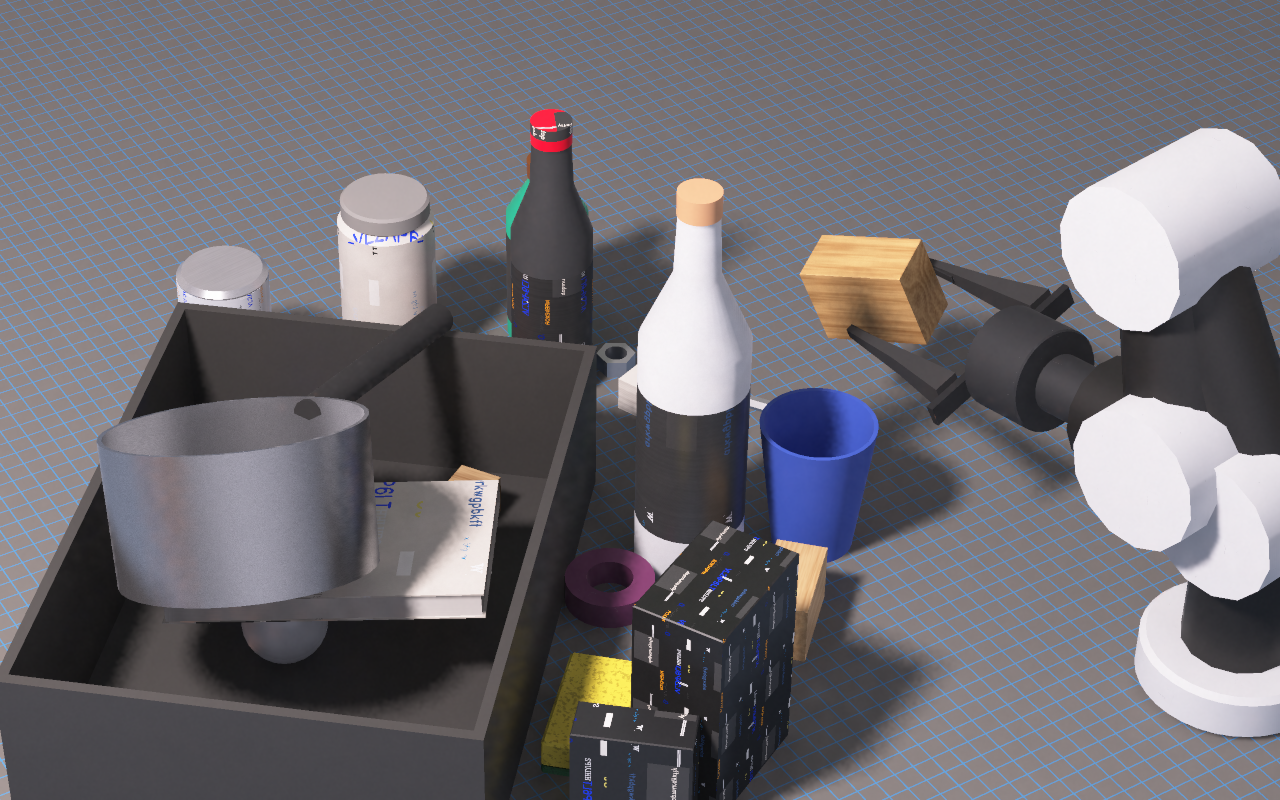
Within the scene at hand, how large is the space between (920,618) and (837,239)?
283 millimetres

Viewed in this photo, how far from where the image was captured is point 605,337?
227.5 cm

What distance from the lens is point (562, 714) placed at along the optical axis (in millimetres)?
1901

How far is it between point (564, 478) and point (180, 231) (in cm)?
55.2

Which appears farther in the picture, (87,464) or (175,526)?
(87,464)

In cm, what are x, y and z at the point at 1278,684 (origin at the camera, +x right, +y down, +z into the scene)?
(41.3, 18.4, 192.2)

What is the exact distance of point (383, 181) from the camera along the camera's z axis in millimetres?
2163

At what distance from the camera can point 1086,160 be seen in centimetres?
248.7

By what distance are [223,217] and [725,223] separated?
15.97 inches

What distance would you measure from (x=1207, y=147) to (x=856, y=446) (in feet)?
1.159

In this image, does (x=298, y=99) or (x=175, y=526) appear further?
(x=298, y=99)

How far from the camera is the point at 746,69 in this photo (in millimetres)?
2596

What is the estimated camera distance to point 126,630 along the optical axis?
1.994 m

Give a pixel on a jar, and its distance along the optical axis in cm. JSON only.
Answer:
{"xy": [386, 249], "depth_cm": 213.3}

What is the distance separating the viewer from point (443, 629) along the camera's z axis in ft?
6.562

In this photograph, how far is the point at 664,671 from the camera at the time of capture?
1808 millimetres

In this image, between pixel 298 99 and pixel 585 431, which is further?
pixel 298 99

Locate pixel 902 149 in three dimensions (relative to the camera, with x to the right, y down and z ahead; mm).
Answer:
(221, -211, 2496)
